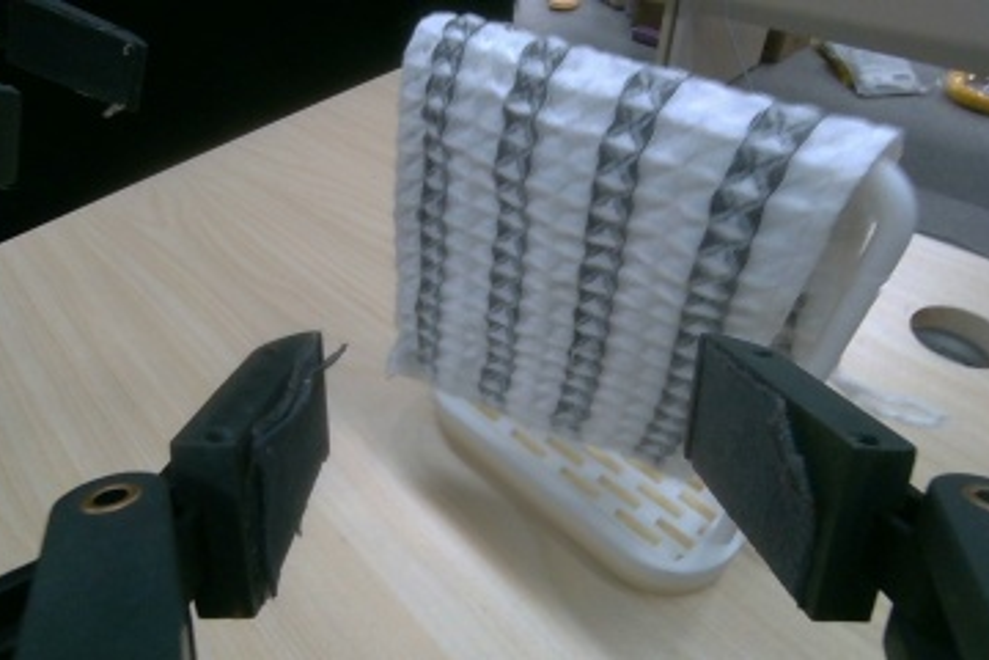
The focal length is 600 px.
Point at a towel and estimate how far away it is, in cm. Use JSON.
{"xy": [624, 193], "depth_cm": 16.3}
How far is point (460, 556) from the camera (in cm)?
27.1
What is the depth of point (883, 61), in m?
1.795
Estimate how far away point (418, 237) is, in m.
0.230
